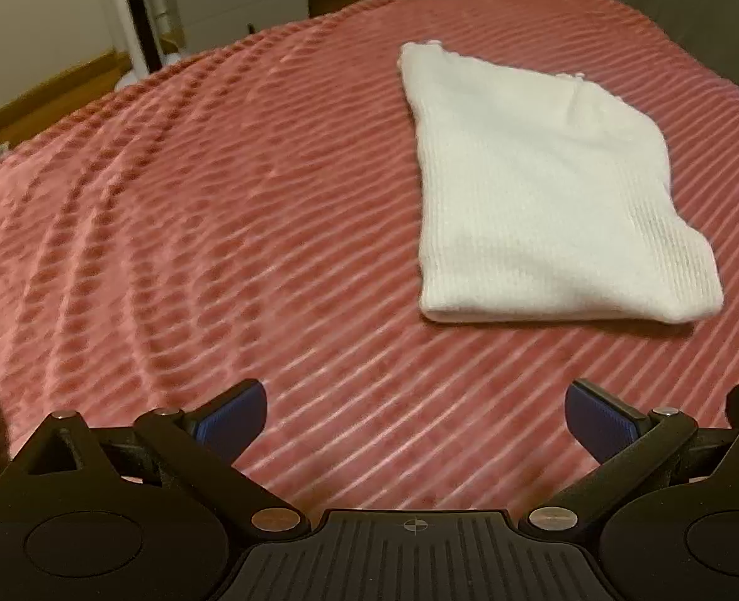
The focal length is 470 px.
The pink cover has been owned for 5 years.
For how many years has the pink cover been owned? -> It has been owned for 5 years.
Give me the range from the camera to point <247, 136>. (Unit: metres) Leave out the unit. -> 0.373
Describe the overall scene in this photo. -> A white knit item lies on a reddish-pink ribbed cover, with the open jaws of a black gripper at the bottom of the view. Part of a wooden floor and some pale furniture can be seen in the upper left.
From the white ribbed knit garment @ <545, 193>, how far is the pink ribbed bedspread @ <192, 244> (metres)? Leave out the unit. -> 0.235
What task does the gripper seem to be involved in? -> It seems to be handling or folding a piece of clothing on a bed.
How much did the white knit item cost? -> I can't tell its price from the photo.
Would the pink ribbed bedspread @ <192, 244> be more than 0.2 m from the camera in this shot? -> yes
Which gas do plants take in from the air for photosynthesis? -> Plants take in carbon dioxide for photosynthesis.
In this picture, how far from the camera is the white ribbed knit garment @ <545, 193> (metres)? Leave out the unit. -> 0.277
